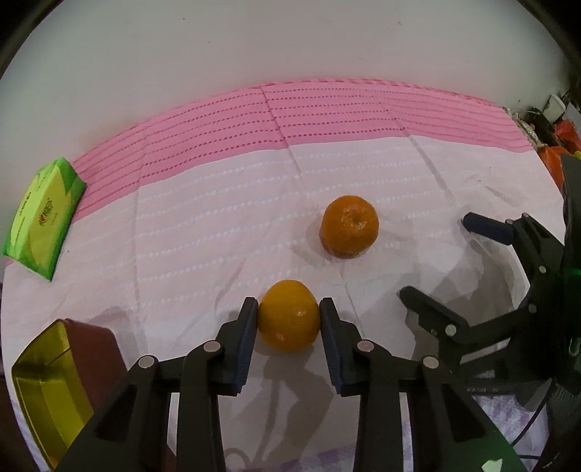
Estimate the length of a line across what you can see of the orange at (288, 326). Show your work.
True span ~ 3.9 cm
Edges: (288, 279), (288, 352)
Span in the image = 352 - 279 = 73 px
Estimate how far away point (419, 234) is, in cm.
15.9
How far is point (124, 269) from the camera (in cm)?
14.8
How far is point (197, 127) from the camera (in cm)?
21.8
